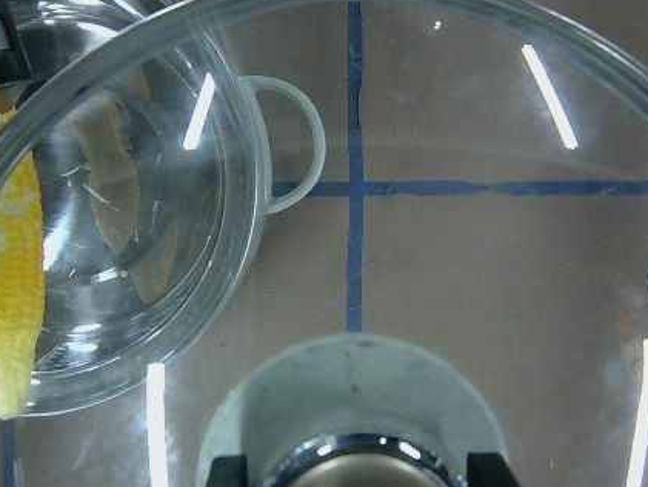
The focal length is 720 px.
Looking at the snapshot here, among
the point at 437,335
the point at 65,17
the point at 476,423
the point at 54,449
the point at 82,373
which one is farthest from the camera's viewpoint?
the point at 437,335

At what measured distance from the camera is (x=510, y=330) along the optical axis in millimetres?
512

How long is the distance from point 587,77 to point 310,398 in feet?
0.361

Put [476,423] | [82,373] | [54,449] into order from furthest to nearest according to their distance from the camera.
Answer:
[54,449] → [82,373] → [476,423]

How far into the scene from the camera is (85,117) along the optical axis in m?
0.329

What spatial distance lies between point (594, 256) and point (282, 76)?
0.252 metres

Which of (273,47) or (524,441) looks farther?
(524,441)

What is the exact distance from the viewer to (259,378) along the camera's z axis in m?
0.157

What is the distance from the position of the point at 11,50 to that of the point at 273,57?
0.957 ft

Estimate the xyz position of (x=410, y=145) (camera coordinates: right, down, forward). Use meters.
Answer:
(0.059, -0.067, 0.493)

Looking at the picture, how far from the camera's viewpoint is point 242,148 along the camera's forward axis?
0.367m

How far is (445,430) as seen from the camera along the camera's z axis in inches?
6.19

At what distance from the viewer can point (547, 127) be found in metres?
0.496

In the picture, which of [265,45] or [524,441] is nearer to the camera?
[265,45]

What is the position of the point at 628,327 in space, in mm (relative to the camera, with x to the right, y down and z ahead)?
(217, 60, 517)

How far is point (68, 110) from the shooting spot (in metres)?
0.188

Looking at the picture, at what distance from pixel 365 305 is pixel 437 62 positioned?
0.570 feet

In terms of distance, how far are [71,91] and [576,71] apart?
131 mm

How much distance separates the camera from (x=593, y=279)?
512 mm

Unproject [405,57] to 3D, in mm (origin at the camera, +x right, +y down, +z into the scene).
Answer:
(55, -125, 485)

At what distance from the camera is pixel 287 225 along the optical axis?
492mm

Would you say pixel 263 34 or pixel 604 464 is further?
pixel 604 464

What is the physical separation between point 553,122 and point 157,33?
1.221ft
